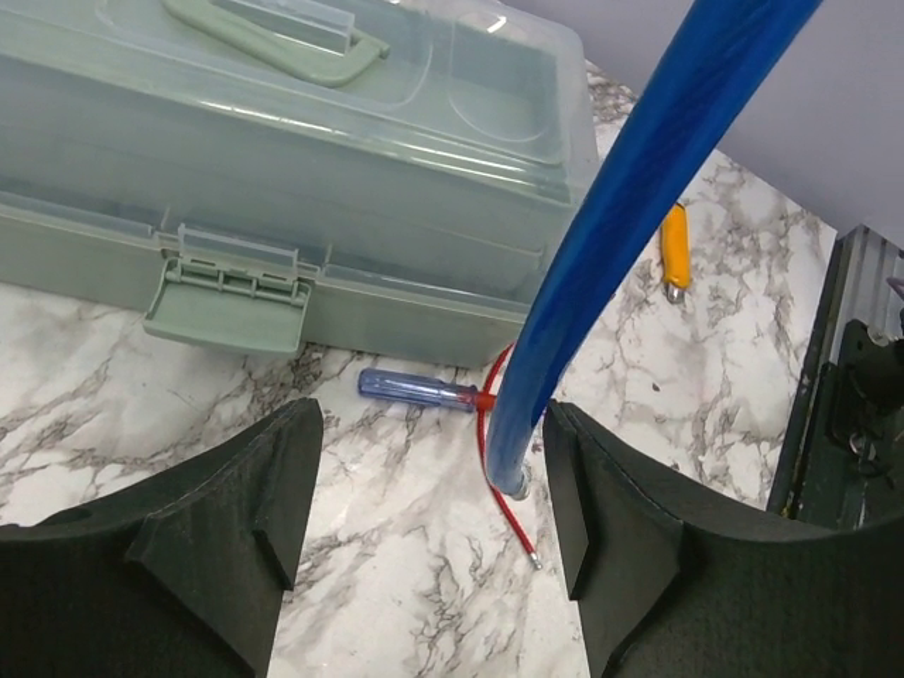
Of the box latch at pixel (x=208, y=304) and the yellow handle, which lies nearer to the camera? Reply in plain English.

Depth-wise, of the box latch at pixel (x=208, y=304) and the yellow handle, the nearer is the box latch.

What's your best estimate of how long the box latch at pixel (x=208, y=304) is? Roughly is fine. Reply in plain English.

In the real world, the longest dimension of the box latch at pixel (x=208, y=304) is about 3 inches.

